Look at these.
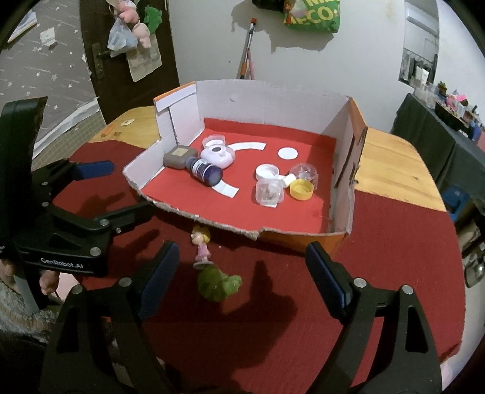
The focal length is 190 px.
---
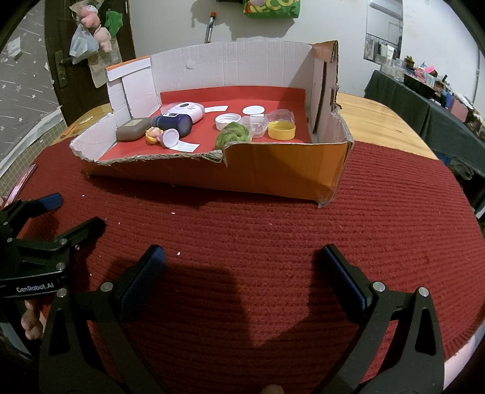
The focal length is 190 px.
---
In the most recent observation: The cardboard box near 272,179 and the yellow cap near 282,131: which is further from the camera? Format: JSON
{"value": "yellow cap"}
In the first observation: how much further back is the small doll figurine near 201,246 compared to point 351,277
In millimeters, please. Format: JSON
{"value_mm": 114}
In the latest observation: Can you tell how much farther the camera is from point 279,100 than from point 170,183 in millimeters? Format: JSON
{"value_mm": 119}
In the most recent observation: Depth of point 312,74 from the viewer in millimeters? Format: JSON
{"value_mm": 220}
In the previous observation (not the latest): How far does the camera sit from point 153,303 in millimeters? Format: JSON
{"value_mm": 69}
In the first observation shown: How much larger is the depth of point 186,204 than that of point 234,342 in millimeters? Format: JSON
{"value_mm": 109}
